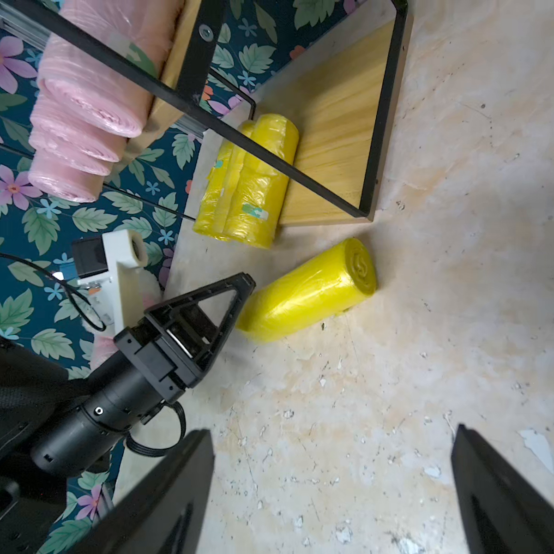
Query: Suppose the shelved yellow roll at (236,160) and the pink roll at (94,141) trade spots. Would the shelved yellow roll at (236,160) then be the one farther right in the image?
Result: No
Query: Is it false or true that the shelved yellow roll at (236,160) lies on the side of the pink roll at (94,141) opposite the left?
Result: True
